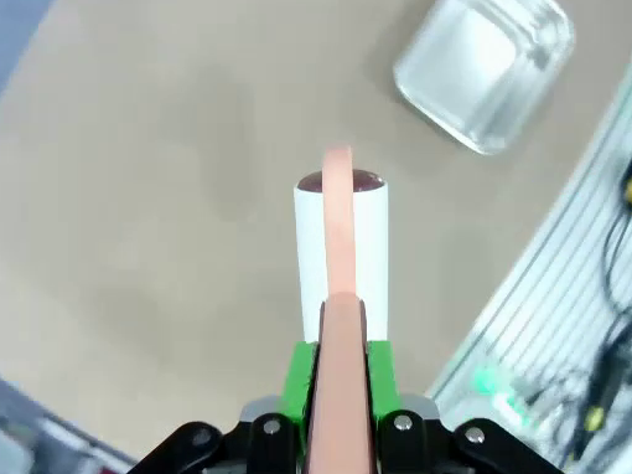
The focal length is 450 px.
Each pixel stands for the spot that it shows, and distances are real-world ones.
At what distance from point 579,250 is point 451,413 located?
0.331 meters

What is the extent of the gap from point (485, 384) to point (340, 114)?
0.487 m

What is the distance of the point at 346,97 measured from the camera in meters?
0.428

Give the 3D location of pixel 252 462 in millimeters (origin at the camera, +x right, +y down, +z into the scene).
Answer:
(-15, 50, 92)

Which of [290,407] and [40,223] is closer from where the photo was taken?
[290,407]

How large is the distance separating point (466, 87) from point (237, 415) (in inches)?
17.28

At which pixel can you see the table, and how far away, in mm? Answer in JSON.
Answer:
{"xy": [125, 191], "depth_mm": 429}

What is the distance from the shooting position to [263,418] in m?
0.107

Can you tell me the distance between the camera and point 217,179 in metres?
0.434

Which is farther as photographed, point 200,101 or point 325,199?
point 200,101

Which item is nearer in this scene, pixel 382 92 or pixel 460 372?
pixel 382 92

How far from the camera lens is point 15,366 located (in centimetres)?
45.7

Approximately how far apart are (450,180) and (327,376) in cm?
36.6

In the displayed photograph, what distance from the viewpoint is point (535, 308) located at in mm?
645

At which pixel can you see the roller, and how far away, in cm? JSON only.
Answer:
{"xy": [340, 243], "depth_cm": 17.0}

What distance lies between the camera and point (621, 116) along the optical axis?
1.963ft

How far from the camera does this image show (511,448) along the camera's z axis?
91 mm

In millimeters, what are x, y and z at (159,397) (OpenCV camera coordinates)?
(-182, 183, 475)

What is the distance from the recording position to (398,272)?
465mm
